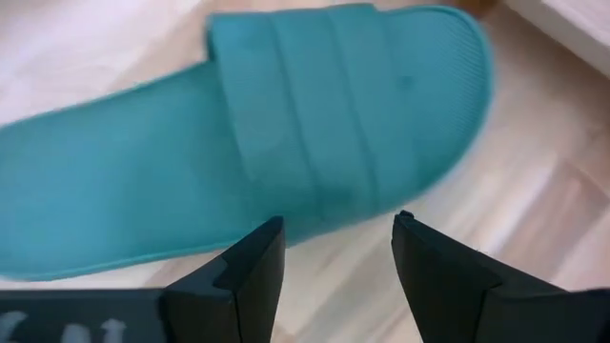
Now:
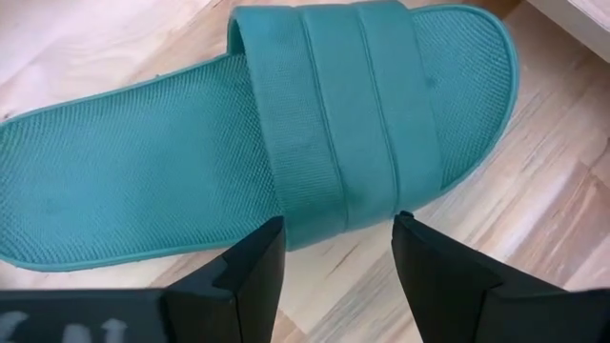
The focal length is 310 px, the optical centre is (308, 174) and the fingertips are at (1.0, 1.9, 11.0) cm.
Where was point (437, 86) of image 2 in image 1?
[411, 85]
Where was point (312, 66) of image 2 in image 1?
[283, 69]
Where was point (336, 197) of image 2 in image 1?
[311, 197]
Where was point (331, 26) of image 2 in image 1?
[303, 29]
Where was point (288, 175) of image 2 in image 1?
[261, 175]
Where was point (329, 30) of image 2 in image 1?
[301, 33]
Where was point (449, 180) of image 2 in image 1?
[427, 179]
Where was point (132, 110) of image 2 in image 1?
[112, 119]
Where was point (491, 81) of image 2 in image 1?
[467, 79]
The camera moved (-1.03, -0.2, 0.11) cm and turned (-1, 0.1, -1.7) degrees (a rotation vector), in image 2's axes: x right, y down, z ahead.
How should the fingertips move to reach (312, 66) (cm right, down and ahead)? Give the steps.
Match in image 1: (283, 69)
Lens distortion: small
Without the rotation = (283, 69) rotated by (1, -0.1, 1.7) degrees = (286, 62)
Shift in x = 286 - 312 = -26 px
Pixels from centre = 286 - 308 = -22 px
Depth = (focal length * move right - pixels from centre * move ahead) / shift = (310 * (-1.03) - (-22) * 0.11) / (-26) = (-319.3 - (-2.42)) / (-26) = -316.88 / (-26) = 12.2 cm
Right of the camera = (x - centre x) * depth / focal length = (312 - 308) * 12.2 / 310 = 0.2 cm
Down from the camera = (y - centre y) * depth / focal length = (66 - 174) * 12.2 / 310 = -4.3 cm
From the fingertips = (right, down, depth) - fingertips = (0.2, -4.3, 12.2) - (1.0, 1.9, 11.0) = (-0.8, -6.2, 1.2) cm
Would closing now pinch that exact spot? no
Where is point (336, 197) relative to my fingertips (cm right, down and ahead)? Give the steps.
Match in image 1: (311, 197)
Lens distortion: small
Without the rotation = (311, 197) rotated by (1, -0.1, 1.7) degrees = (310, 192)
Shift in x = 310 - 336 = -26 px
Pixels from centre = 310 - 308 = 2 px
Depth = (focal length * move right - pixels from centre * move ahead) / shift = (310 * (-1.03) - 2 * 0.11) / (-26) = (-319.3 - 0.22) / (-26) = -319.52 / (-26) = 12.3 cm
Right of the camera = (x - centre x) * depth / focal length = (336 - 308) * 12.3 / 310 = 1.1 cm
Down from the camera = (y - centre y) * depth / focal length = (197 - 174) * 12.3 / 310 = 0.9 cm
From the fingertips = (right, down, depth) - fingertips = (1.1, 0.9, 12.3) - (1.0, 1.9, 11.0) = (0.1, -1.0, 1.3) cm
Would closing now pinch that exact spot? no
